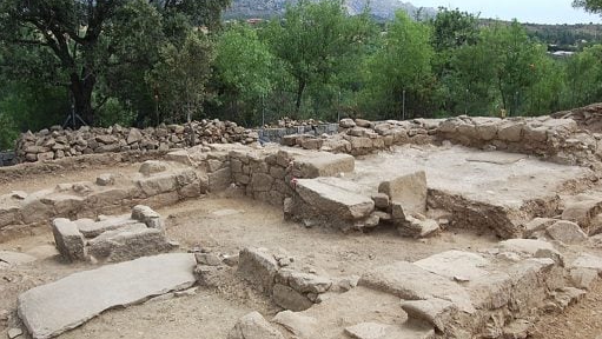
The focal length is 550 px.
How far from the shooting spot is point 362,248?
22.2ft

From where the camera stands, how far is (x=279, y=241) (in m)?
7.20

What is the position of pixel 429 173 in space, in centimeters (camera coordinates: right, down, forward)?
(222, 7, 954)

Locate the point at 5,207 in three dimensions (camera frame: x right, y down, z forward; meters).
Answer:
(-4.28, 0.55, 7.94)

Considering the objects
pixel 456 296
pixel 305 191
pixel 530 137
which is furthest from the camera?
pixel 530 137

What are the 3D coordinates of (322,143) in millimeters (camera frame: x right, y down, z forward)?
(420, -526, 10968)

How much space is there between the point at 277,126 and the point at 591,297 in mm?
13973

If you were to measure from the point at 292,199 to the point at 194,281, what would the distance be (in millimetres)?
2930

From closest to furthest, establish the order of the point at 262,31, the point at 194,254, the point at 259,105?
the point at 194,254
the point at 259,105
the point at 262,31

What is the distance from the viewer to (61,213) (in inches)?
332

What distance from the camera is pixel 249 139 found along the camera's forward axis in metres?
15.6

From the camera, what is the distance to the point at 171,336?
4.71m

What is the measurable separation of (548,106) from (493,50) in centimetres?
461

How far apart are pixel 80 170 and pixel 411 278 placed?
9.68 metres

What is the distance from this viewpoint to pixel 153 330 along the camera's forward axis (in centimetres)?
479

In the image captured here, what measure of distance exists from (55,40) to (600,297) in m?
16.1

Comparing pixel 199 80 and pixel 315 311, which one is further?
pixel 199 80

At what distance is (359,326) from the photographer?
384 cm

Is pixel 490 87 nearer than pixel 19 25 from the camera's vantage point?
No

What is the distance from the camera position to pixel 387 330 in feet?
12.5

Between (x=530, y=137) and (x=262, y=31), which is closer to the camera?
(x=530, y=137)

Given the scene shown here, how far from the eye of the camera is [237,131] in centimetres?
1579

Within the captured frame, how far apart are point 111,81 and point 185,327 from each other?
43.7 ft
